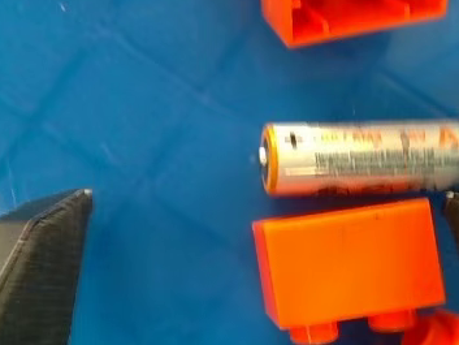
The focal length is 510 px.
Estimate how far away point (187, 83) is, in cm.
11.7
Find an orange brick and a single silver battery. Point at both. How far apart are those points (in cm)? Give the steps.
Orange brick: at (349, 263), depth ≈ 9.9 cm
Single silver battery: at (388, 156), depth ≈ 10.4 cm
Difference in the image plane ≈ 2.3 cm
Depth difference = 10.4 − 9.9 = 0.5 cm
Distance = √(difference in the image plane² + depth difference²) = √(2.3² + 0.5²) = 2.4 cm
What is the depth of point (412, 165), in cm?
10.4
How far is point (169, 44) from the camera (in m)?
0.117
